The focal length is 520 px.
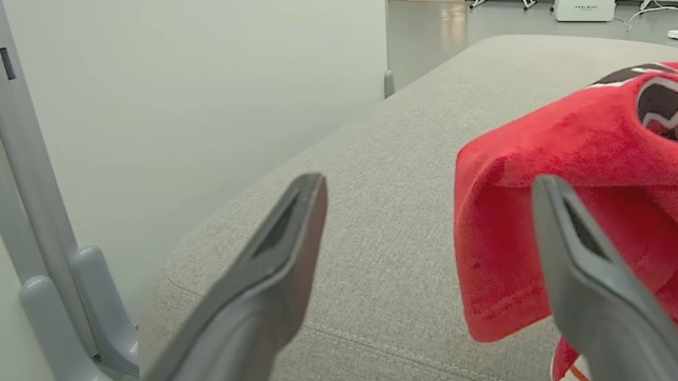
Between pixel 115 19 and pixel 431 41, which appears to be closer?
pixel 115 19

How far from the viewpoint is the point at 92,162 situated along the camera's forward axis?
2.217 ft

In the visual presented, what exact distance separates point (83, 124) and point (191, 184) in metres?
0.198

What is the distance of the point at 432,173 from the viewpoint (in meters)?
0.510

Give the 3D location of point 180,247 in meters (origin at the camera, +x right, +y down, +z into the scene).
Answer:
(-0.141, 0.052, 0.497)

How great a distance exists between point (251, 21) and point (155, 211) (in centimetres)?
34.6

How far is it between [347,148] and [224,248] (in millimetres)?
191

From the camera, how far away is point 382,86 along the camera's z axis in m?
1.342

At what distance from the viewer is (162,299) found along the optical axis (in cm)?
46.2

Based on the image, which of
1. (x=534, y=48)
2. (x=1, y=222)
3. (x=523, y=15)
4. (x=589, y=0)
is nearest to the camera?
(x=1, y=222)

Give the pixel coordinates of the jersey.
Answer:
(666, 222)

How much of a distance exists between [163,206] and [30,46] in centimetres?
27.7

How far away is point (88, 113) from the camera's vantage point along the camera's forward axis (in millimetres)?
662

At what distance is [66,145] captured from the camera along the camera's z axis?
0.645m

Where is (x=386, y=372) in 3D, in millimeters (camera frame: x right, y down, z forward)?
(34, 123, 354)

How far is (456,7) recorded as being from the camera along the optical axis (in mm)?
3682

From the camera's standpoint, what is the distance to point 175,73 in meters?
0.762

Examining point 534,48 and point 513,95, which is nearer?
point 513,95
